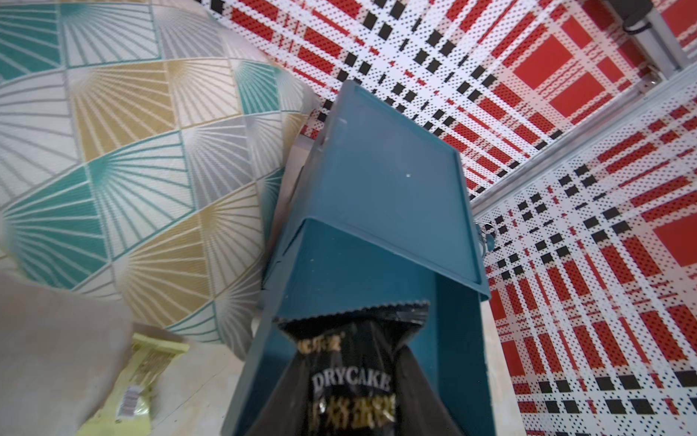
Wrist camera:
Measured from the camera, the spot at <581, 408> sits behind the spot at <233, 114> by 16.9 cm.
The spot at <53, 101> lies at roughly 19.2 cm from the camera.
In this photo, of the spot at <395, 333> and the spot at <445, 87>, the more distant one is the spot at <445, 87>.
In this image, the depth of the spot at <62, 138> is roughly 19.2 cm.
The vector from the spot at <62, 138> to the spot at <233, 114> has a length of 13.7 cm.
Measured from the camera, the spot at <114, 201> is 20.4 cm away.
